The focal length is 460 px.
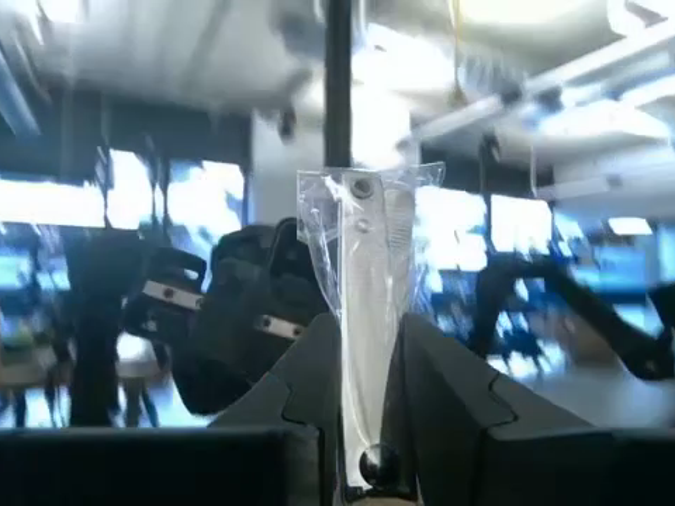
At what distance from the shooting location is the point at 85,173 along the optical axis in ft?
12.585

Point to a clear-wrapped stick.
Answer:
[363,281]

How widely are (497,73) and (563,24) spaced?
583 mm

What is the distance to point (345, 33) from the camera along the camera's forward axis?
726 millimetres

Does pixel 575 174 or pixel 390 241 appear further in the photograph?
pixel 575 174

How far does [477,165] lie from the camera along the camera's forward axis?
15.311ft

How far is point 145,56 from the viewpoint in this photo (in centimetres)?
354.8

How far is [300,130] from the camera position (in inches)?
178.94

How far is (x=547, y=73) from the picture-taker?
3.425 metres

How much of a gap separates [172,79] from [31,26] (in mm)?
1018

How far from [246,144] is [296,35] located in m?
1.313

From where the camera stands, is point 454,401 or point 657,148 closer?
point 454,401

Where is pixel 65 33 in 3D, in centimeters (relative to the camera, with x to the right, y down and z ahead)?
(-196.5, -158.8, 325.2)

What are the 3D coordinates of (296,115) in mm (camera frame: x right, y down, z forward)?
(-405, -1329, 4430)

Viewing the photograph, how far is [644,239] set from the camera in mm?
4441

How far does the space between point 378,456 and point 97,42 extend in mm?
4064

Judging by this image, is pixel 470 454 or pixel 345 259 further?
pixel 345 259

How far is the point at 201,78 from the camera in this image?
382.1cm
